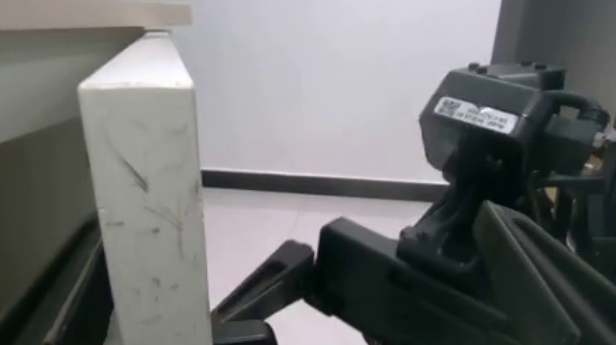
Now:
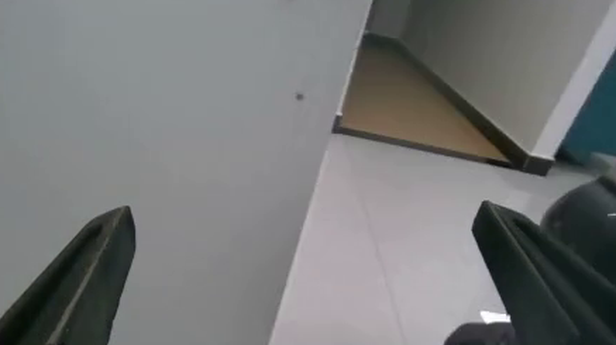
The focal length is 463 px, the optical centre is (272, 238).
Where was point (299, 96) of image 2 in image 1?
hidden
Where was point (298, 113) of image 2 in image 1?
hidden
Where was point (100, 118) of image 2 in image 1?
hidden
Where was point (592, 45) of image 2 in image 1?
out of view
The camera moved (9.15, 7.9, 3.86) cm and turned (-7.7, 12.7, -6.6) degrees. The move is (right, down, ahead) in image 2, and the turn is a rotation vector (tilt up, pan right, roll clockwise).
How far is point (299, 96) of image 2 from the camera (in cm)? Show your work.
In image 1: hidden, so can't triangulate
Depth ~ 45.3 cm
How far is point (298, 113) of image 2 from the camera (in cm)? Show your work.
In image 1: hidden, so can't triangulate
Depth ~ 46.2 cm
